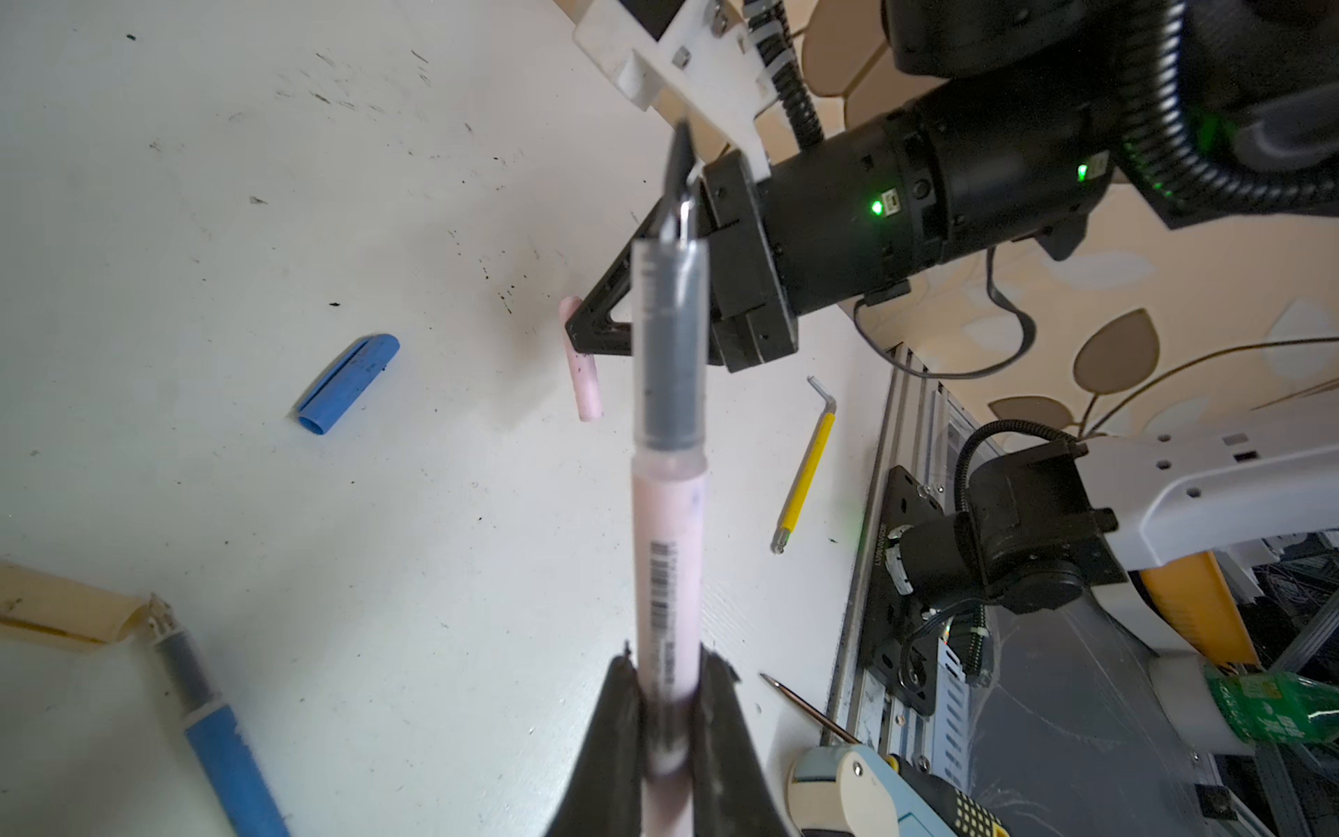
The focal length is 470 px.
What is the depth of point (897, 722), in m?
0.328
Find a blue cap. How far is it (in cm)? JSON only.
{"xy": [341, 385], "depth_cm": 22.3}
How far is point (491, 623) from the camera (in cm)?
22.3
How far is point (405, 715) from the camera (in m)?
0.193
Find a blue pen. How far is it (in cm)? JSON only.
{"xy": [220, 748], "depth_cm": 15.6}
